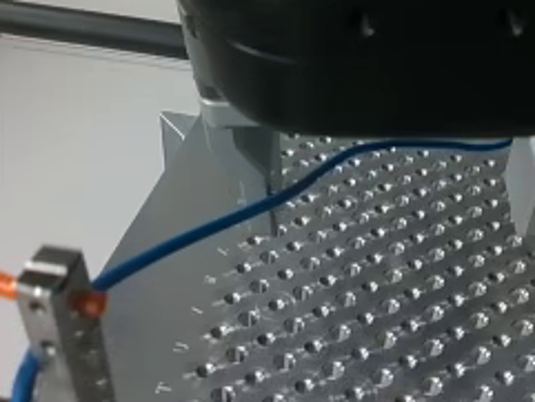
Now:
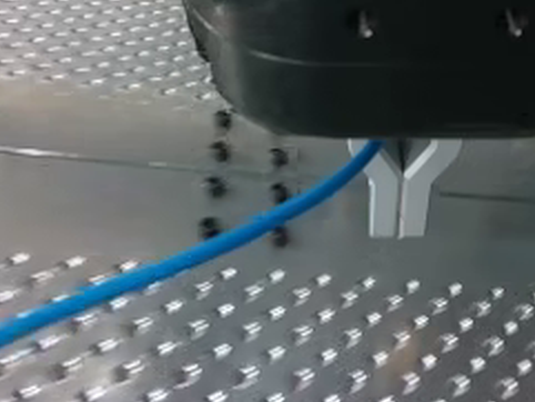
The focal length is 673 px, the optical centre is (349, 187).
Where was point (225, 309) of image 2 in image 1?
out of view
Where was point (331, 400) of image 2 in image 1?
out of view
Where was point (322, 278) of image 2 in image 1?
out of view
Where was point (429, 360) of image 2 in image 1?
out of view
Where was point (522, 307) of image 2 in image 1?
out of view
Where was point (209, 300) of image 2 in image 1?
out of view
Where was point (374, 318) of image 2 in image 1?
out of view
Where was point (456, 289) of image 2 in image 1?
out of view
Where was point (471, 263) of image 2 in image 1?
out of view
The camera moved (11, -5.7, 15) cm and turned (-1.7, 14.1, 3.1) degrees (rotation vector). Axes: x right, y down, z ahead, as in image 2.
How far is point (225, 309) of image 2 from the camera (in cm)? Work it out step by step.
In image 1: out of view, so can't triangulate
Estimated depth ≈ 26.2 cm
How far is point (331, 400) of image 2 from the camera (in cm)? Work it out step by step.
In image 1: out of view, so can't triangulate
Estimated depth ≈ 23.9 cm
